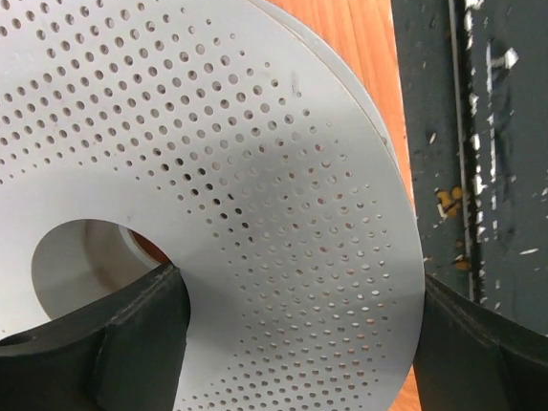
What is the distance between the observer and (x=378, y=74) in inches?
7.99

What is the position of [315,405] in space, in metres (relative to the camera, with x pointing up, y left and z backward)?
(-0.067, -0.014, -0.135)

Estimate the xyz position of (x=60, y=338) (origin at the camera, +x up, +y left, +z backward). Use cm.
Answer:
(-2.4, 3.8, -7.6)

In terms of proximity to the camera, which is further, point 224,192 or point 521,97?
point 521,97

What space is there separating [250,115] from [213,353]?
0.079 metres

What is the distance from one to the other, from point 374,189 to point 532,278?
17.6 cm

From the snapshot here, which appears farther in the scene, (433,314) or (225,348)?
(225,348)

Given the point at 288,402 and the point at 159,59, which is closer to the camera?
the point at 159,59

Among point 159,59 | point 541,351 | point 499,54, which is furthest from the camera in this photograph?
point 499,54

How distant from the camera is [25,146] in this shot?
0.124 metres

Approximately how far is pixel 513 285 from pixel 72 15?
0.797ft

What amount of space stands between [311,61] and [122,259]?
0.104 metres

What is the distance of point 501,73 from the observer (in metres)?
0.199

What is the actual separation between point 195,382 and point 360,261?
0.074 m

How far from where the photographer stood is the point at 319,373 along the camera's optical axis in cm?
13.1

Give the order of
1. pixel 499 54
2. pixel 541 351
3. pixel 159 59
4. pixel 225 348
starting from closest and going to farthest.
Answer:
pixel 541 351
pixel 159 59
pixel 225 348
pixel 499 54

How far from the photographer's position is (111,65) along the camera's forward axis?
111 millimetres

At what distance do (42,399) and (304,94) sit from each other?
0.082 m

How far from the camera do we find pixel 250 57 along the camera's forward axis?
10.3cm

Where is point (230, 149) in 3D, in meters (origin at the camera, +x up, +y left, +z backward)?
(0.015, 0.012, -0.112)

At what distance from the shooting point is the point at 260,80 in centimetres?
10.5

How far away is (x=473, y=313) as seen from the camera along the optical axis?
9.4 centimetres

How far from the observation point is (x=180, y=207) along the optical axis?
121mm
